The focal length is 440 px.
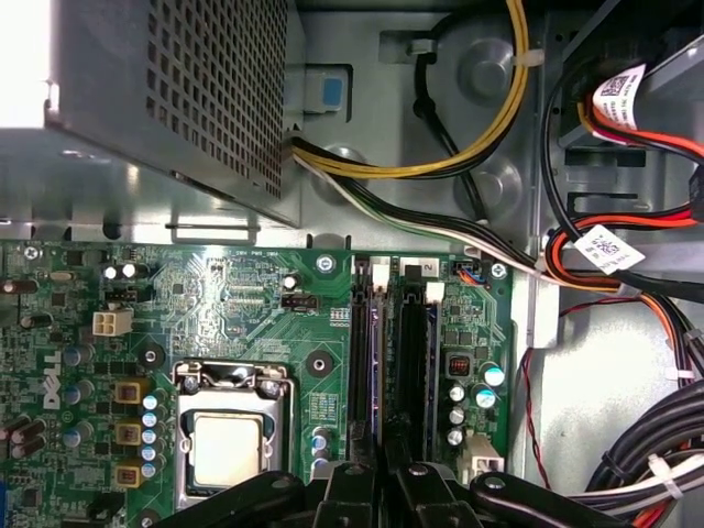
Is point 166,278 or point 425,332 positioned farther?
point 166,278

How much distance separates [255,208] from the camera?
131mm

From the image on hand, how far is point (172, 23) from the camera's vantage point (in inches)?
2.86

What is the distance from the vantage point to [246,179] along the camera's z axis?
0.12 m

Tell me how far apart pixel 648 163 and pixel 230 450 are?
0.21 m

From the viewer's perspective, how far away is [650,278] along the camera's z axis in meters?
0.12

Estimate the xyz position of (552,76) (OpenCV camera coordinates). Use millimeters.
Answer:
(86, -82, 184)

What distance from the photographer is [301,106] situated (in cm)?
19.0

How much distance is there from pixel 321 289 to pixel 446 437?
7.8cm

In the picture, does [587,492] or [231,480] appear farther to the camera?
[231,480]

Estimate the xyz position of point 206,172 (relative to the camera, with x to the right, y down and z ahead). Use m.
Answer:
(-0.030, -0.021, 0.091)

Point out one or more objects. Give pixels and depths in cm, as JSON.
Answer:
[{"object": "processor socket", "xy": [227, 444], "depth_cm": 18.4}]

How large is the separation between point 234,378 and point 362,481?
0.342ft

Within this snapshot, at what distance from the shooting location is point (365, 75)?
195mm

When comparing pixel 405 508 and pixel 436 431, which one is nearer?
pixel 405 508

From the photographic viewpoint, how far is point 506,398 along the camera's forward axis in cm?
18.2

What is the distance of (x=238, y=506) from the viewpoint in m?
0.09

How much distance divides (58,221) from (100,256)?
0.03 metres
